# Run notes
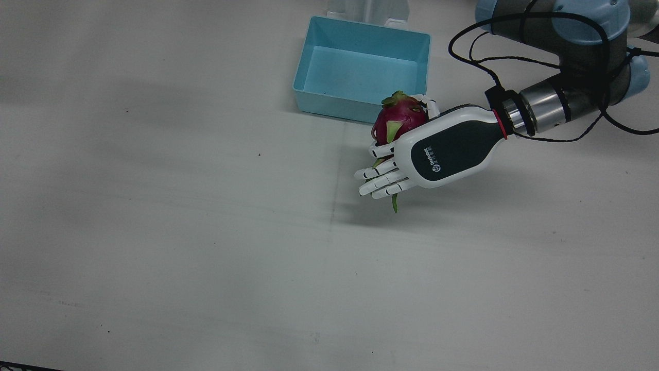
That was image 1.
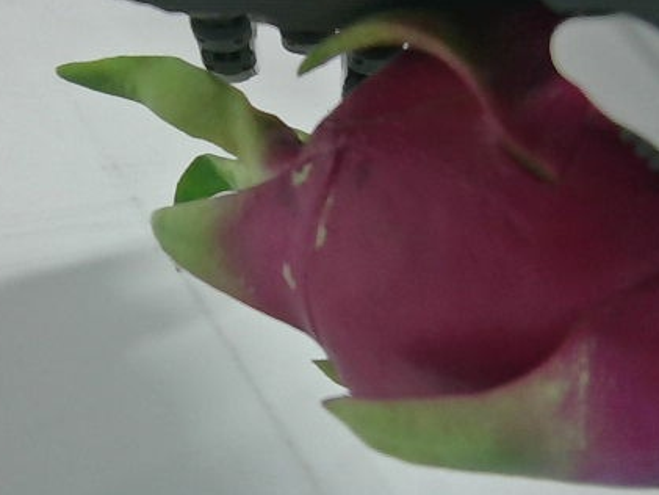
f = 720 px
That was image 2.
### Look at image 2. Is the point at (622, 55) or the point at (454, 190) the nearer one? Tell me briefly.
the point at (622, 55)

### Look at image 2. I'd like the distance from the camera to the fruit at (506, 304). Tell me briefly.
11.3 centimeters from the camera.

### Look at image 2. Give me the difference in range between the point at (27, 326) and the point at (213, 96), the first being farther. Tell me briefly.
Roughly 12.5 centimeters.

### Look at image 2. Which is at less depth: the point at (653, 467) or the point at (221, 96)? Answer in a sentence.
It looks like the point at (653, 467) is nearer.

